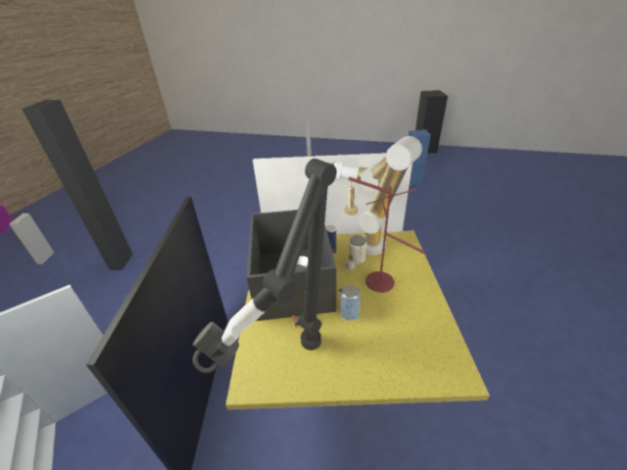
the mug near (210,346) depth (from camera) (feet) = 2.5
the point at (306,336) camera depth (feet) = 3.6
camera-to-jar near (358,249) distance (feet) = 4.6
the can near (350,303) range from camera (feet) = 3.7
